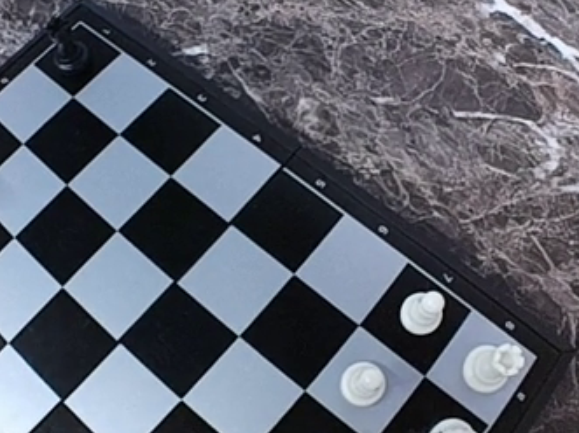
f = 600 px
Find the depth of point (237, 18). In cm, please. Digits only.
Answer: 29.4
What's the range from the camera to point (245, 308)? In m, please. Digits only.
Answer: 0.223
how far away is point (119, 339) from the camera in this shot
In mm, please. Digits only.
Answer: 216
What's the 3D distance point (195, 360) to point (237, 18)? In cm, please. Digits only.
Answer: 17.4
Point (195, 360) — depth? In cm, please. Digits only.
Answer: 21.5
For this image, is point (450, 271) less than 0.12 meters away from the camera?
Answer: No
